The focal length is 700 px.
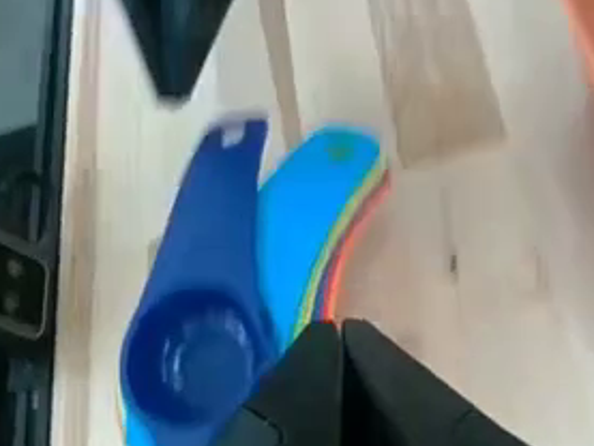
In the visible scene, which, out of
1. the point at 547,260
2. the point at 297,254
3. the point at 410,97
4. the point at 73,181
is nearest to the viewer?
the point at 297,254

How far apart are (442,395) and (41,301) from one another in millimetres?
301

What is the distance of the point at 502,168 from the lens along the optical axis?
0.298 metres

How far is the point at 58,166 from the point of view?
39.4 centimetres

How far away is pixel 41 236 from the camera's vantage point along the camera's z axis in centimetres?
37.7

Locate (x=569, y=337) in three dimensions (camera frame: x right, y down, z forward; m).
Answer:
(0.100, 0.043, 0.261)

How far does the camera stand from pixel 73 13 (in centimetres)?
44.1

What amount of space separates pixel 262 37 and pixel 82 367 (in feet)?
0.640

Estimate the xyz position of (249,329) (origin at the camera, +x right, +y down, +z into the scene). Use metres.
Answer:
(-0.015, 0.034, 0.225)

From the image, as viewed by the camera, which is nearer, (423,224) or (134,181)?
(423,224)

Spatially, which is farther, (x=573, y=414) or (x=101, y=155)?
(x=101, y=155)

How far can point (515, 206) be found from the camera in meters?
0.288

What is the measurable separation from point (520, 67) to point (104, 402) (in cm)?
24.3

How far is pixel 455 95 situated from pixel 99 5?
0.240 meters

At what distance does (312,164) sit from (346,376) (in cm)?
16.5

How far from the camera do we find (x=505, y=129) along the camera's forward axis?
0.305 metres

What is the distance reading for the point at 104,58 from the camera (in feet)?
1.362

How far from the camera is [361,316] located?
0.965 ft

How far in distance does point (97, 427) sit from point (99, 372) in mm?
26

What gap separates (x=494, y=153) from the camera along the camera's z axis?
30.2 centimetres

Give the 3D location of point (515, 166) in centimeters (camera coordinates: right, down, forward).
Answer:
(9.1, -2.3, 29.6)

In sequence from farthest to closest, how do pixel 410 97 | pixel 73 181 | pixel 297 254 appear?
pixel 73 181, pixel 410 97, pixel 297 254

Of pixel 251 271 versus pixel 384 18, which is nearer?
pixel 251 271
